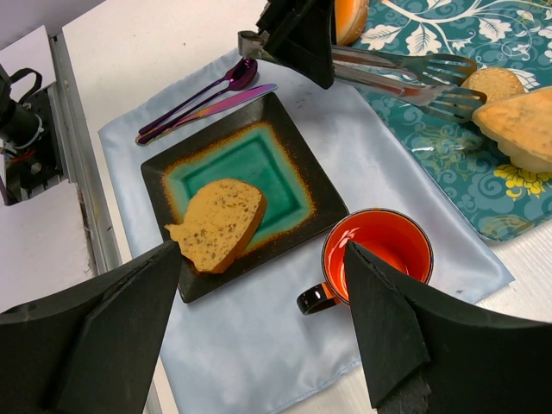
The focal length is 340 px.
distance camera to the surface at (506,66)	0.400 meters.
bread pixel	(220,220)
real distance the surface at (182,162) to the surface at (152,79)	0.200 meters.
